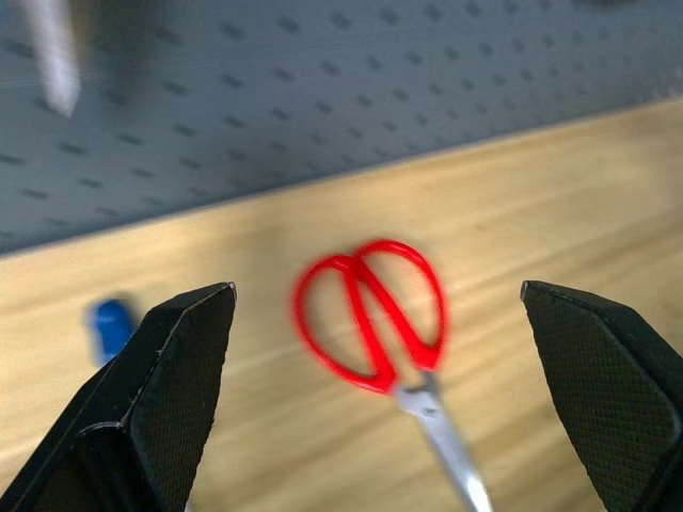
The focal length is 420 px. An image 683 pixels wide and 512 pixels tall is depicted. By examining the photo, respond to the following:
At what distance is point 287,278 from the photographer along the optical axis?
24.4cm

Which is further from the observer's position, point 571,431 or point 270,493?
point 270,493

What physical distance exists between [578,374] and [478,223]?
220mm

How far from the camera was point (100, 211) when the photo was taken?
0.247m

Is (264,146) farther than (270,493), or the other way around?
(264,146)

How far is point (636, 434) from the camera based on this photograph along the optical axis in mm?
65

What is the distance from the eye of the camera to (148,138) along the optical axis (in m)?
0.223

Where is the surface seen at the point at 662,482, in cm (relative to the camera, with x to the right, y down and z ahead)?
(4.8, 3.3, 6.2)

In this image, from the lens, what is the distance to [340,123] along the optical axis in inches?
10.54

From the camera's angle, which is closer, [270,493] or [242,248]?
[270,493]

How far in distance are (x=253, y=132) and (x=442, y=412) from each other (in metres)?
0.189

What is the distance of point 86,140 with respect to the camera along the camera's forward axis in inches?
8.23

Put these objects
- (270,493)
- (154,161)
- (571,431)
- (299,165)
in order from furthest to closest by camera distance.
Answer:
(299,165), (154,161), (270,493), (571,431)

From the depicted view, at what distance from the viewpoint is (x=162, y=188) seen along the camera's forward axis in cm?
25.3

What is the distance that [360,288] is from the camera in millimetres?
250

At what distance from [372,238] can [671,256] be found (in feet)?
0.751

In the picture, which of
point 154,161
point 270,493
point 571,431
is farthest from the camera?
point 154,161

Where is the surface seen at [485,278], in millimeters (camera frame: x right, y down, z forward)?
(92, 12, 269)

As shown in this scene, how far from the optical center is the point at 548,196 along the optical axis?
31.4 cm

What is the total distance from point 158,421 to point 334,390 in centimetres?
16.1

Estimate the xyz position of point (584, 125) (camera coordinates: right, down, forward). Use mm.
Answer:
(214, -120, 366)

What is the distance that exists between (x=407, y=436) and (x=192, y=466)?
159 millimetres
